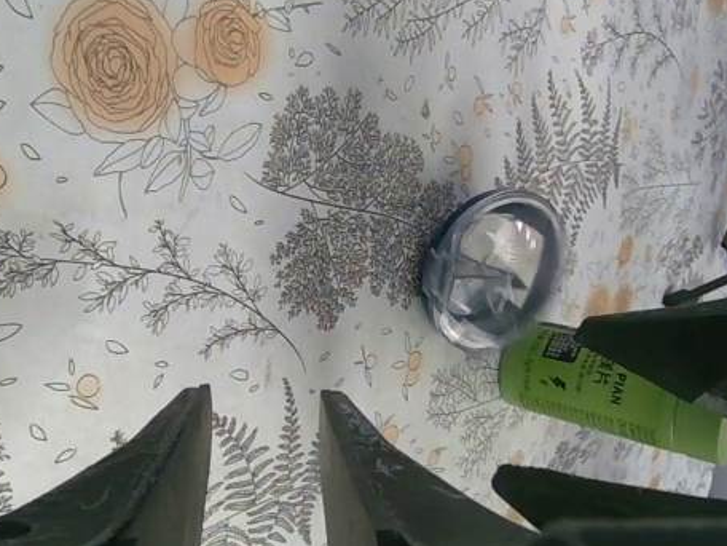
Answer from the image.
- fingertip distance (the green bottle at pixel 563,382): 9.5 inches
